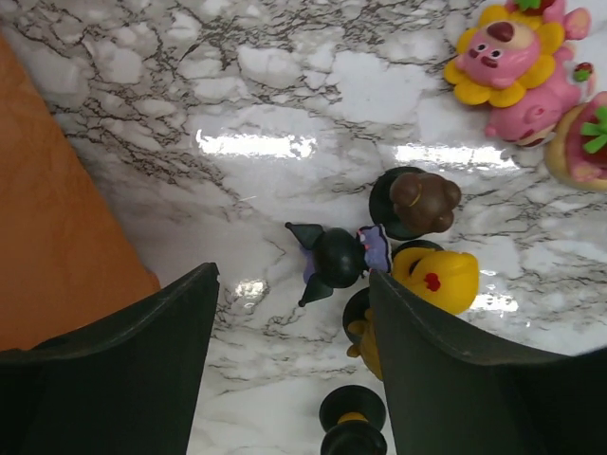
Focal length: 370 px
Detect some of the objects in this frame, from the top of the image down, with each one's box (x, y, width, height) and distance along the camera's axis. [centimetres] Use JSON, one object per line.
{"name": "pink bear flower figurine", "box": [455, 21, 86, 68], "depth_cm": 19.2}
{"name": "orange paper bag", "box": [0, 36, 159, 315], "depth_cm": 15.9}
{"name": "brown bear figurine", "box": [390, 173, 72, 62], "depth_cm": 18.5}
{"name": "black figurine", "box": [285, 223, 107, 84], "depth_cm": 21.4}
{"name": "yellow duck figurine", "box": [346, 246, 134, 134], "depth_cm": 18.4}
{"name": "golden brown figurine", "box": [347, 308, 35, 72], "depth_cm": 20.6}
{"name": "black figurine", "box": [320, 385, 67, 70], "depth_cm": 24.9}

